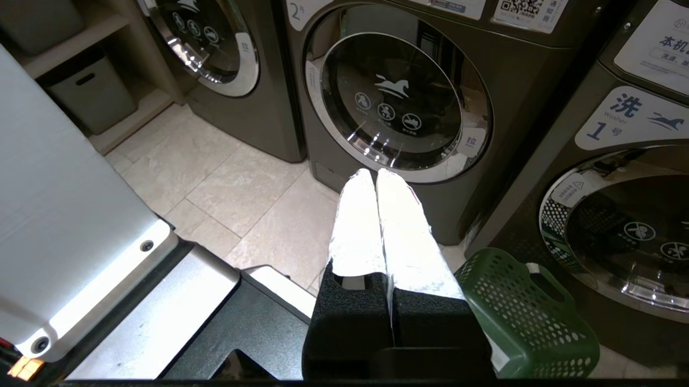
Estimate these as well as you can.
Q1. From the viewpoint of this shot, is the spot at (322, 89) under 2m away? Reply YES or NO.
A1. YES

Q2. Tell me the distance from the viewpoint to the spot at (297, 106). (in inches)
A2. Approximately 49.3in

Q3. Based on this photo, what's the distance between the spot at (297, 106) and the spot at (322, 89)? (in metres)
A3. Approximately 0.278m

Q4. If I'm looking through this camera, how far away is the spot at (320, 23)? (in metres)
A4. Approximately 0.832m

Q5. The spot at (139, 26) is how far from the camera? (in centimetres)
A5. Approximately 136.3cm

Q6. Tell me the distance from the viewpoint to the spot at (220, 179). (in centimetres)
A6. Approximately 150.0cm

